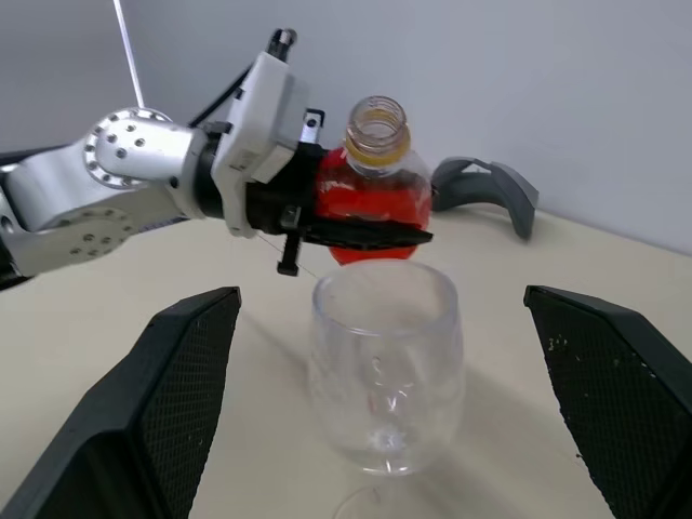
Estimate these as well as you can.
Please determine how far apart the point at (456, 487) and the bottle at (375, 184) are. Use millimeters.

207

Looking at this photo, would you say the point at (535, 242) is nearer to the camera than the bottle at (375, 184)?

no

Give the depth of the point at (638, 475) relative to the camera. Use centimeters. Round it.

7

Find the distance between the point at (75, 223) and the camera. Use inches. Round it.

10

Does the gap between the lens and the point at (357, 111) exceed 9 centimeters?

yes

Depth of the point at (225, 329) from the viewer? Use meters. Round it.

0.09

